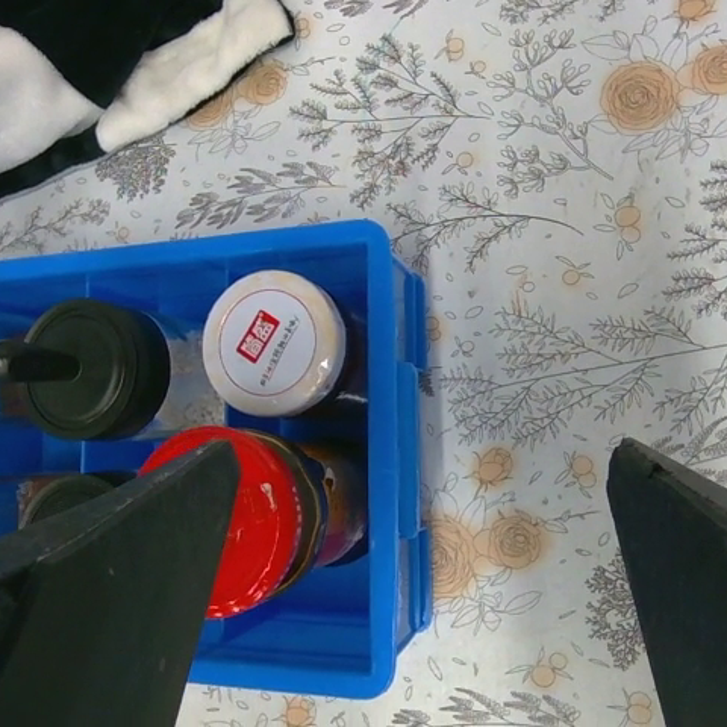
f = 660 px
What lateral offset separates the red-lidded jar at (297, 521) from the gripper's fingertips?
1.7in to the left, roughly.
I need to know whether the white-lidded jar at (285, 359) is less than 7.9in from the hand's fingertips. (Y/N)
Y.
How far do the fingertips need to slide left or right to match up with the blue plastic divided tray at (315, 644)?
Approximately 2.0in to the left.
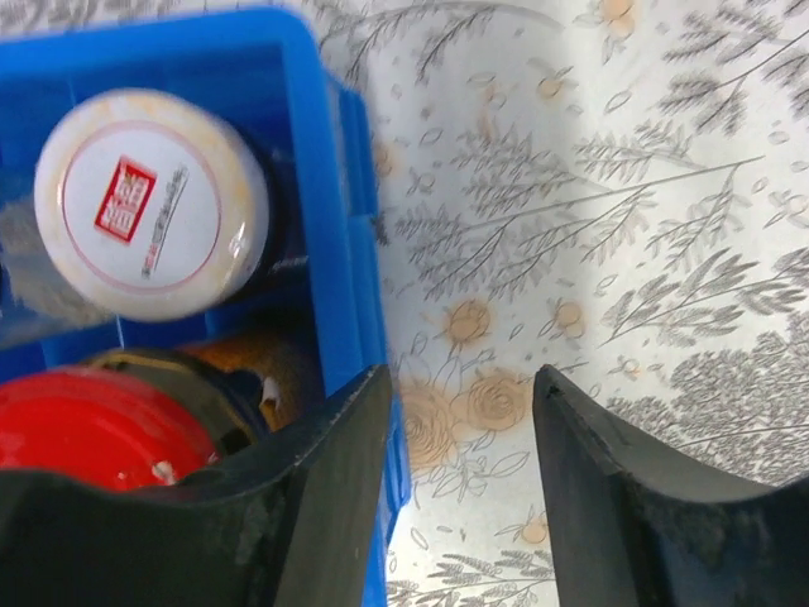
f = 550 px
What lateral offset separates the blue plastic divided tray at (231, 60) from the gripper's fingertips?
2.7in to the left, roughly.
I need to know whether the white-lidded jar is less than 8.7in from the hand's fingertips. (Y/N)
Y.
